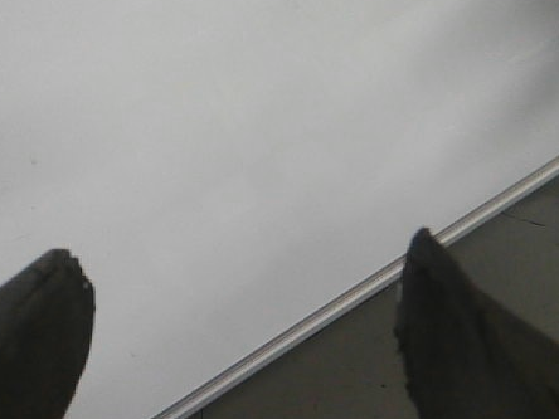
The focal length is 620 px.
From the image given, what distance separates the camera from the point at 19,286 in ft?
0.319

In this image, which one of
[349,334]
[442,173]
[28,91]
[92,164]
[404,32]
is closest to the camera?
[28,91]

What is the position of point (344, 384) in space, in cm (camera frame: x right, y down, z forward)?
(11.6, 31.4, 116.4)

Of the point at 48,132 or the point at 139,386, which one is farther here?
the point at 139,386

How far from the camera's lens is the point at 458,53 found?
1.508ft

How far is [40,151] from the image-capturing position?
13.91 inches

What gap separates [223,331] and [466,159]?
237mm

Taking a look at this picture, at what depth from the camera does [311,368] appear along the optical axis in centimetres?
118.2

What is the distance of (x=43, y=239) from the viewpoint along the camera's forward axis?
14.83 inches

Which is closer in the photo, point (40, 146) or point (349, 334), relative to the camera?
point (40, 146)

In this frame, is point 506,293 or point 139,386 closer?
point 139,386

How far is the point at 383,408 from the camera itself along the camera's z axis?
1.139 m

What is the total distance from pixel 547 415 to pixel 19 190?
33.9cm

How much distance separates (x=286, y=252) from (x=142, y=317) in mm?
113

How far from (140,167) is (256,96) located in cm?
8.9

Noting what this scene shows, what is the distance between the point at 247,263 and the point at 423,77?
7.40 inches

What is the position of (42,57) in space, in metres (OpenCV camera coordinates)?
(-0.132, -0.084, 0.332)

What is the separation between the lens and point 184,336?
455 millimetres

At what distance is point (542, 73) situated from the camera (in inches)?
19.88

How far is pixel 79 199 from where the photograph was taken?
376 mm

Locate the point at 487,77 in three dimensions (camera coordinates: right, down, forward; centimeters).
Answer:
(16.0, -10.2, 48.1)

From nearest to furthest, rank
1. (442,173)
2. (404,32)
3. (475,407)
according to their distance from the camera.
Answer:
(475,407) < (404,32) < (442,173)

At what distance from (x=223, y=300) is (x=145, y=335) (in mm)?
60
